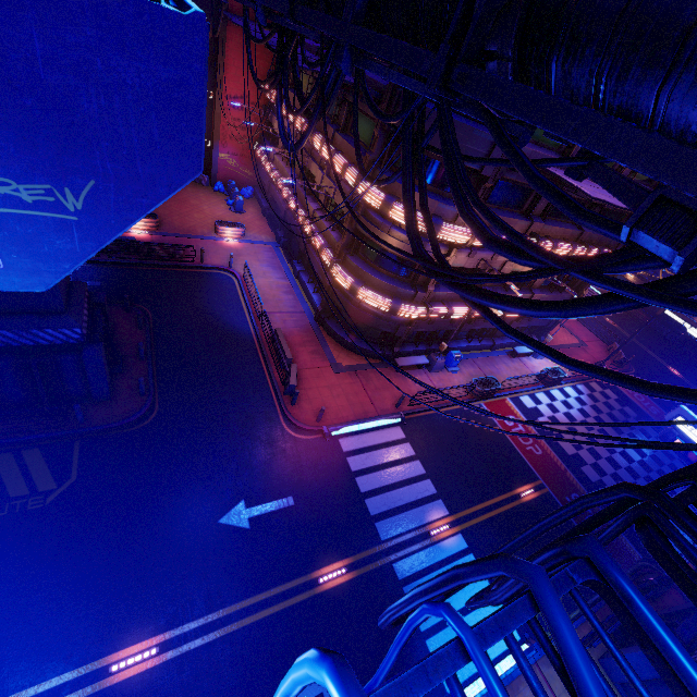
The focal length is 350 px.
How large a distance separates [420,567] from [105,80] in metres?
17.3

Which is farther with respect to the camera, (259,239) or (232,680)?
(259,239)

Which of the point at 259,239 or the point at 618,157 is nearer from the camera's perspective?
the point at 618,157

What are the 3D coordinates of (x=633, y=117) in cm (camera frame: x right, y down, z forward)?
(204, -166, 250)

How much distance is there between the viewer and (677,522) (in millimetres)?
2172

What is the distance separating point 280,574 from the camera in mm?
12344

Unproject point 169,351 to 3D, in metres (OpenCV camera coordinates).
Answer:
(-9.20, 0.14, 17.89)

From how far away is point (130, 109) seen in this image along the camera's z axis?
6.80 m

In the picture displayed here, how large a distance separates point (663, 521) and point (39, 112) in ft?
33.3

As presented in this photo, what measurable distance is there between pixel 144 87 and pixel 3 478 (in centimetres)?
1329

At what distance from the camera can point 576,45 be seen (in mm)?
2598

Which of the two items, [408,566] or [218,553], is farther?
[408,566]

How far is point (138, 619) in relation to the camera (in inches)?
409

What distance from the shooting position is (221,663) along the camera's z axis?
1026 cm

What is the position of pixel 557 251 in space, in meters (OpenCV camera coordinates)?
(12.00, -5.61, 20.05)

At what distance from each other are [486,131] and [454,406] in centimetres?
1455

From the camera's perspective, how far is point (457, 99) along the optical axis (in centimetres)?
346

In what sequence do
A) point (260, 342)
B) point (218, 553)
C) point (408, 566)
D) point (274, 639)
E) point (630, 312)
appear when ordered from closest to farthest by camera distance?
point (274, 639) → point (218, 553) → point (408, 566) → point (260, 342) → point (630, 312)

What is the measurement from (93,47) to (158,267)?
18.2 metres

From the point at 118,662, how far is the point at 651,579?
21.3 meters

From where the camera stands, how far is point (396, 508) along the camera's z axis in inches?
612

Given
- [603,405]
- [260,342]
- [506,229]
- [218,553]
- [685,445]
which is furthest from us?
[603,405]

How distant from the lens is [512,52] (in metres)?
3.05
